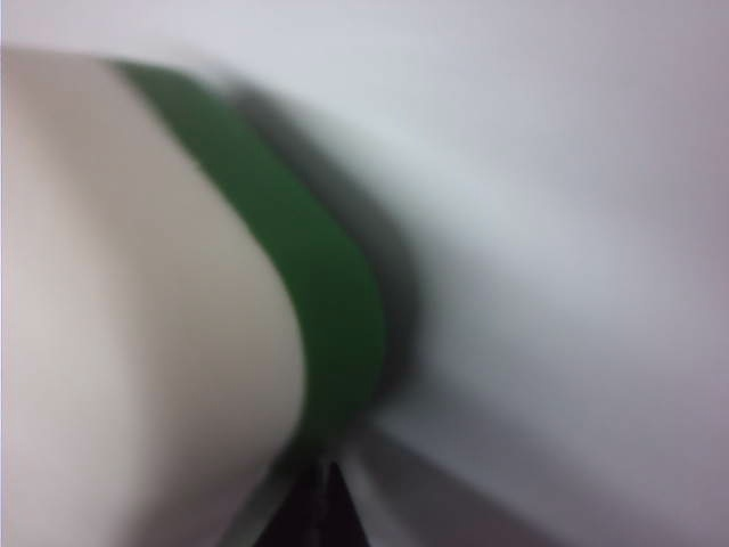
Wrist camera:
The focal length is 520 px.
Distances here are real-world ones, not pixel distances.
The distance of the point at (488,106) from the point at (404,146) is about 0.7 inches.
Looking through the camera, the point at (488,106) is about 3.2 inches away.
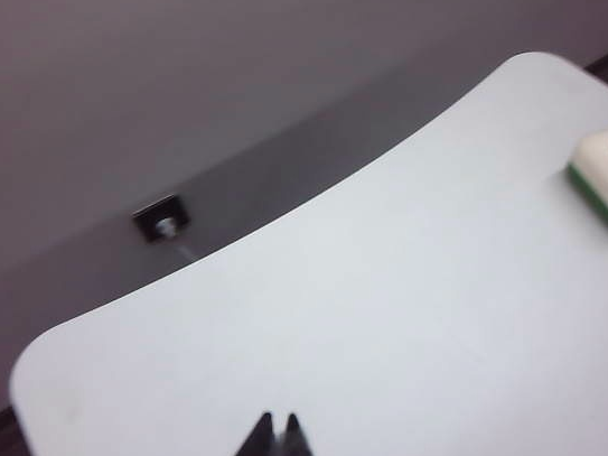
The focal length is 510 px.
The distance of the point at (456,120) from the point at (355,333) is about 11.7 inches.
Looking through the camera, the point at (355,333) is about 17.9 inches away.
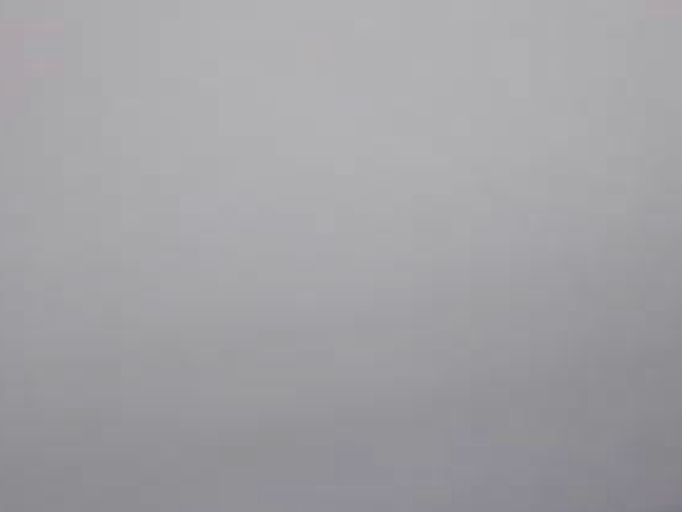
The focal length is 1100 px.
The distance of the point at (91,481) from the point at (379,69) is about 15.1 inches.
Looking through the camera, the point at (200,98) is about 28.3 inches away.
